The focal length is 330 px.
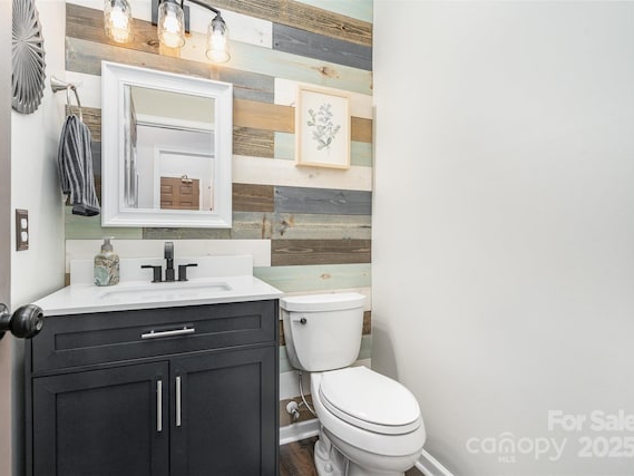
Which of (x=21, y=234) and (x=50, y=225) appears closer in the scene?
(x=21, y=234)

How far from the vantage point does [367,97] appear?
79.9 inches

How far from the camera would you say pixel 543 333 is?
1.16 metres

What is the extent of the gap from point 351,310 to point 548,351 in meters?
0.81

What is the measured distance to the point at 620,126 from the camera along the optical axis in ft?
3.18

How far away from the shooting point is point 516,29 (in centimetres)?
122

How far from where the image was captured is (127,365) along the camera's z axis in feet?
3.55

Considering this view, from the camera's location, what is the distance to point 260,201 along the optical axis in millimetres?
1755

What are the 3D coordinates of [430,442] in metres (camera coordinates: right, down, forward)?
(0.53, 0.95, 1.58)

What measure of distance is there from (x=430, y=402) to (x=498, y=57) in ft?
4.93

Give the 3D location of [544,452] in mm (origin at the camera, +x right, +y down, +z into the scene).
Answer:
(761, 718, 1146)

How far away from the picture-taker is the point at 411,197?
1.71 metres

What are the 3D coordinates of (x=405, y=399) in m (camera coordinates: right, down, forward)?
(0.35, 0.64, 1.33)

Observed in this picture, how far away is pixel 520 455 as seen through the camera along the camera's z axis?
1.21 m

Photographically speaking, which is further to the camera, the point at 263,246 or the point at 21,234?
the point at 263,246

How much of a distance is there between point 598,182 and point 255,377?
1.30 meters

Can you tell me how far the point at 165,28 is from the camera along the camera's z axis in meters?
1.42

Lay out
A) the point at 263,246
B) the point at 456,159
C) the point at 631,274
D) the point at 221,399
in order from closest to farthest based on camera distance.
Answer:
the point at 631,274
the point at 221,399
the point at 456,159
the point at 263,246

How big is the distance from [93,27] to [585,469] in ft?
8.07

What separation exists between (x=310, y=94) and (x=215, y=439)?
1693 millimetres

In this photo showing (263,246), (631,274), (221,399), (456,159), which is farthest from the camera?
(263,246)

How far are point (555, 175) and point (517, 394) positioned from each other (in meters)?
0.78
